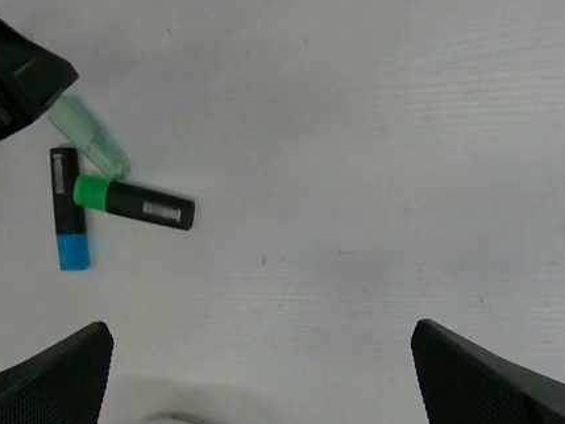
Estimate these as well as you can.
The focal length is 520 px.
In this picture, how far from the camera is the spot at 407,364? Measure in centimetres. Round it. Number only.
37
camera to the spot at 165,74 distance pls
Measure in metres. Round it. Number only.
0.40
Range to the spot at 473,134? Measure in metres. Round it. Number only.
0.34
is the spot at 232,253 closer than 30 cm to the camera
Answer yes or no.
no
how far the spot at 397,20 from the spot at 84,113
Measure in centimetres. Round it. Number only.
25
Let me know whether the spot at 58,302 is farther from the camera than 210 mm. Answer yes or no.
yes
